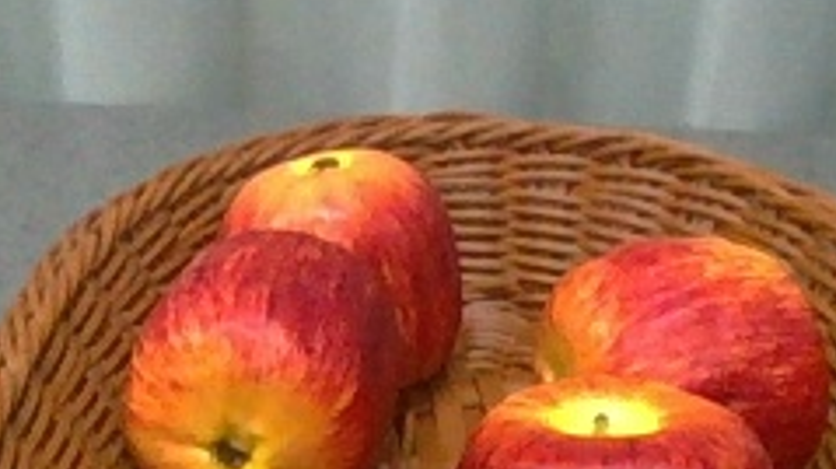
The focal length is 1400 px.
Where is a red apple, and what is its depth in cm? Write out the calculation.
Location: (358, 197)
Edge pixels: (279, 164), (459, 319)
Size in the image = sqrt((459 - 279)^2 + (319 - 164)^2) = 238 px
True size: about 6.7 cm
Distance from the camera = focal length * true size / size in the image = 1400 * 6.7 / 238 = 39.4 cm
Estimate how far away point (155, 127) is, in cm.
64.7
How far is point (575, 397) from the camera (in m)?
0.29
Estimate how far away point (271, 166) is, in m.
0.44
